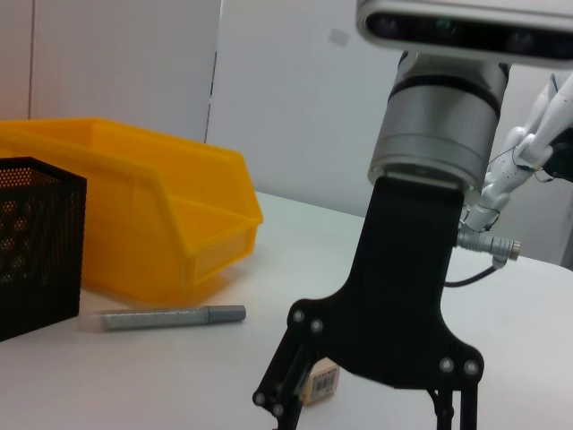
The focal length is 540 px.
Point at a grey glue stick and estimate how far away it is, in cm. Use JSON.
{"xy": [171, 316], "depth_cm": 42.7}
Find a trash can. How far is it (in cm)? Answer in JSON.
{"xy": [134, 205], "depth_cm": 43.5}
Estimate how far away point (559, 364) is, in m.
0.485
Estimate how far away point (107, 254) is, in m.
0.462
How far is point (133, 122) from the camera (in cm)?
73.2
